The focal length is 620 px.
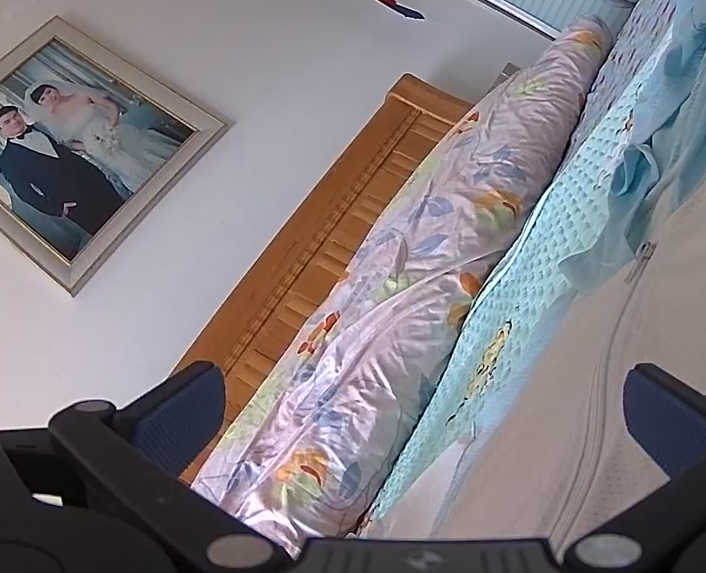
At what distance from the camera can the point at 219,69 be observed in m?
2.073

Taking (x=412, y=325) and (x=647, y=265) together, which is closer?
(x=647, y=265)

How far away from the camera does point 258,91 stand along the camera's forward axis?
2.056 m

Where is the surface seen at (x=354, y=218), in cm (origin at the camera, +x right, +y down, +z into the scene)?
(0.3, -18.5, 169.9)

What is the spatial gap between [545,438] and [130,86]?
80.38 inches

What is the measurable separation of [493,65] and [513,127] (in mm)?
1228

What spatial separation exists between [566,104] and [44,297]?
145.0 cm

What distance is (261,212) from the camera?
1.871 meters

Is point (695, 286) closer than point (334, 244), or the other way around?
point (695, 286)

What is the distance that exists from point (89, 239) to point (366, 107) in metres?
1.029

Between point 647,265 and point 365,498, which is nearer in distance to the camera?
point 647,265

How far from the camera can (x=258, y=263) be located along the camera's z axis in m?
1.601

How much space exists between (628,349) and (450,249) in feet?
2.723

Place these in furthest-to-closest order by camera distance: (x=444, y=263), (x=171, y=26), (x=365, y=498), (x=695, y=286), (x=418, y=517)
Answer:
(x=171, y=26) → (x=444, y=263) → (x=365, y=498) → (x=418, y=517) → (x=695, y=286)

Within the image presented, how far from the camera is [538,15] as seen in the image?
2.376 metres

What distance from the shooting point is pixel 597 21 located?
1391mm

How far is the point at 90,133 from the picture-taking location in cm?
186.6

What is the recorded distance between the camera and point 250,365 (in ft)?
4.875

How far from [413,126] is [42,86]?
50.53 inches

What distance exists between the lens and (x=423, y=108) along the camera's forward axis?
189.6 cm

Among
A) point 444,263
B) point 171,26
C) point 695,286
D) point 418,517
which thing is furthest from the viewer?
point 171,26

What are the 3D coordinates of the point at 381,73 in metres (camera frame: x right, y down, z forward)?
(0.094, -0.768, 2.185)

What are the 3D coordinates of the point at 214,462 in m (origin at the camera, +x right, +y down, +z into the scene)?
(-0.244, 0.309, 1.053)
